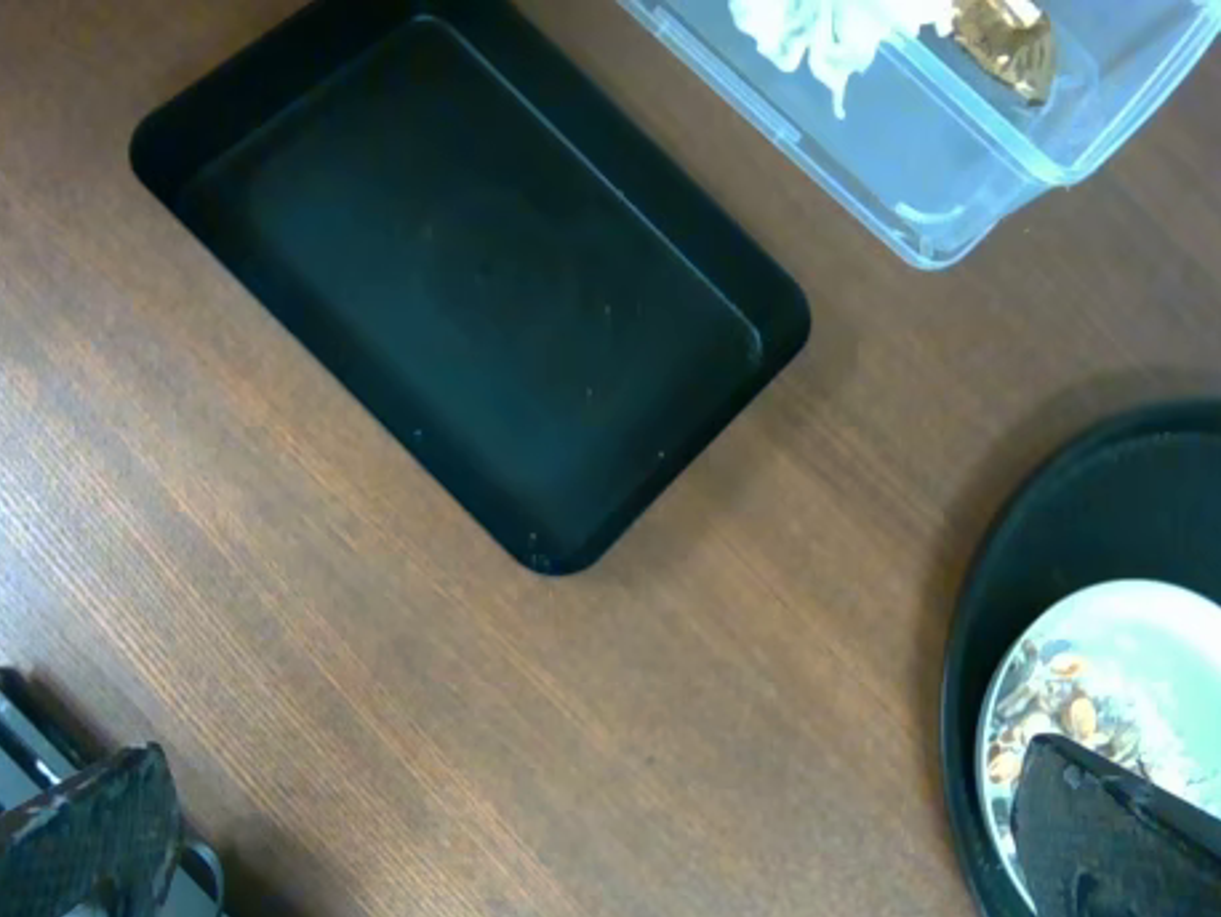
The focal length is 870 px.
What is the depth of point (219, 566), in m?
0.38
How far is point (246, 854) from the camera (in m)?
0.36
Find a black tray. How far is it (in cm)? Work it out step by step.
Location: (539, 305)
Edges: (335, 374), (609, 101)
Size in the image = √((609 − 335)² + (374 − 101)²) = 387 px
Actual size ≈ 19.8 cm
Distance = focal length × actual size ÷ size in the image = 870 × 19.8 ÷ 387 = 44.5 cm
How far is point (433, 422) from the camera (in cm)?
40.6
